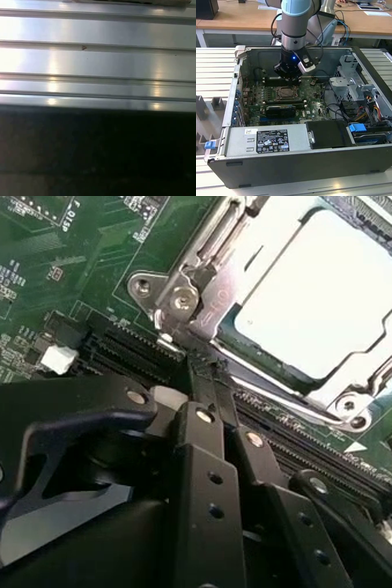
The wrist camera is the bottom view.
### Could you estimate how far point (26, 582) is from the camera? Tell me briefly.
Maybe 2.3 inches.

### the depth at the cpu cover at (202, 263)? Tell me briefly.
5.4 inches, roughly.

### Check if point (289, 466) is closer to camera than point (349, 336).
no

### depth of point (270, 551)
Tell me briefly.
Approximately 3.5 inches.

